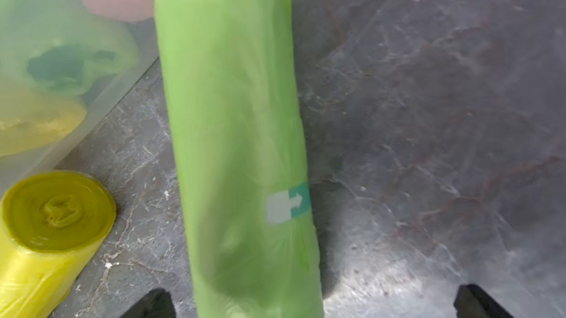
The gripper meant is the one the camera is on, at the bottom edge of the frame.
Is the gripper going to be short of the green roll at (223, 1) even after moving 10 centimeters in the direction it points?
no
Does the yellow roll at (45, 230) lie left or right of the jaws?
left
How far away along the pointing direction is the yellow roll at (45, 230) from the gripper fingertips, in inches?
2 inches
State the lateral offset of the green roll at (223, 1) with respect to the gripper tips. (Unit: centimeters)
3 centimeters left
